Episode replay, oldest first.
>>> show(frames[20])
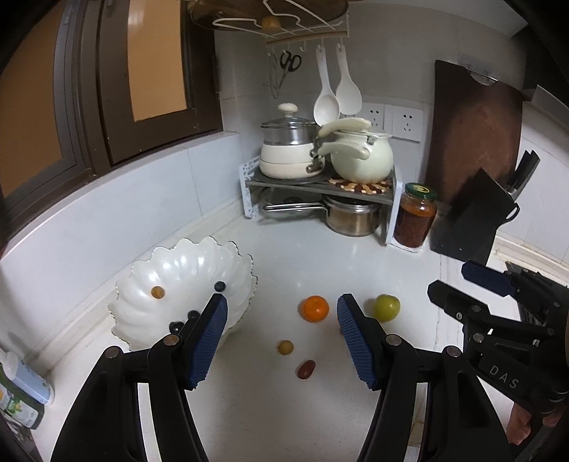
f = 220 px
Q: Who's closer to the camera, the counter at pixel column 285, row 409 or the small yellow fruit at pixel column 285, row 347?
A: counter
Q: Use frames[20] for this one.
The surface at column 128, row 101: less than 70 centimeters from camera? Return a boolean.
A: true
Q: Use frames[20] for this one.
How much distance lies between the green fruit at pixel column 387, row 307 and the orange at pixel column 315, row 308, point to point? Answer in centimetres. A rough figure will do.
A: 12
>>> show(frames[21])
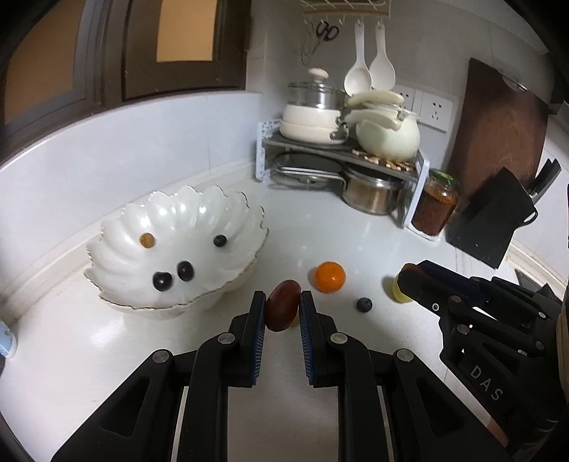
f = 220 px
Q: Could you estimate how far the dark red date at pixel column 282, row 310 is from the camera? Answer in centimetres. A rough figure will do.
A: 11
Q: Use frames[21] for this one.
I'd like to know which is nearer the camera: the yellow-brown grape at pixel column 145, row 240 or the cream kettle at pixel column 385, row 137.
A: yellow-brown grape
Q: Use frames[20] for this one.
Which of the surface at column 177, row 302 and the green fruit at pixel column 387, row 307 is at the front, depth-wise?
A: green fruit at pixel column 387, row 307
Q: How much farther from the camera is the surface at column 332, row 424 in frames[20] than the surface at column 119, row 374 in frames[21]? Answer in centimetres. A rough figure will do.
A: 3
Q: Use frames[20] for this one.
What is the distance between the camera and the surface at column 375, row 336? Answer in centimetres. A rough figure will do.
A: 7
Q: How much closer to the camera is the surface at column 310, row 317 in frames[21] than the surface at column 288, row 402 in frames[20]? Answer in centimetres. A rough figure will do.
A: 14
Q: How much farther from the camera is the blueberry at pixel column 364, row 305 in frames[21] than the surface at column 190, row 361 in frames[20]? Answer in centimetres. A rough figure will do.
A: 21
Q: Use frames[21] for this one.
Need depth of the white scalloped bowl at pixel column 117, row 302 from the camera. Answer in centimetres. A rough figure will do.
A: 19
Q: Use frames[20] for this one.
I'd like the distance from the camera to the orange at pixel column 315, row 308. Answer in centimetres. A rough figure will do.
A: 33
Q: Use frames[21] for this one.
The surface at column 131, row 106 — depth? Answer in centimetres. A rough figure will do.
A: 27
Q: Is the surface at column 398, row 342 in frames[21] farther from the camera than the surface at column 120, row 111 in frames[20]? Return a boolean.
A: false
